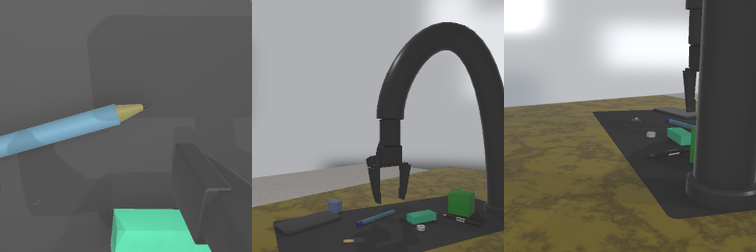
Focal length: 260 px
- Give me the depth of the pen near (8, 144). Use cm.
- 12.1 cm
- Give me the depth of the block near (156, 241). Use cm.
- 14.8 cm
- Give me the depth of point (45, 238). Use cm.
- 15.8 cm
- Give me the depth of point (176, 207). Use cm.
- 16.3 cm
- Give me the depth of point (157, 165). Use cm.
- 15.0 cm
- Give me the depth of point (161, 165). Use cm.
- 15.0 cm
